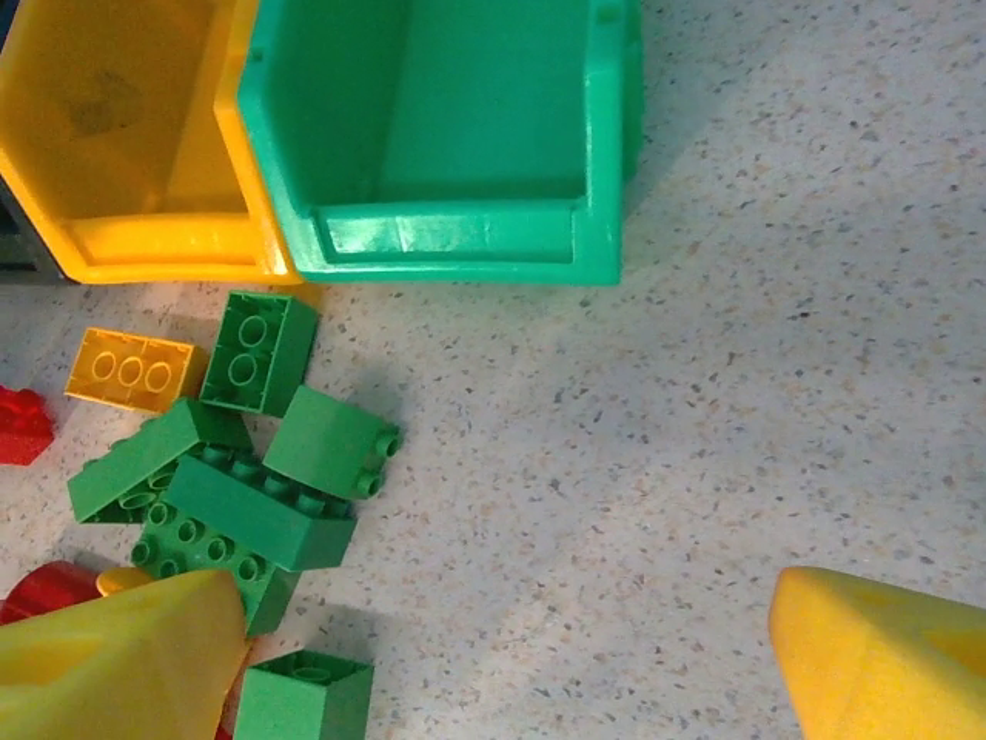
Am I supposed to move up or down in my camera frame to point at the green bin at <462, 247>? -> up
Left or right of the claw is the yellow brick at <131, 370>? -> left
Which way must you shift to be aligned with the green bin at <462, 247>: left or right? -> left
Along the gripper's axis, how far is the yellow brick at <131, 370> ahead of the jaws? Give it in inches. Leave out the unit. -> 6.5
How far forward of the tool tip is the green bin at <462, 247>, along the tool axis? Give it in inches. Leave out the unit. -> 5.3
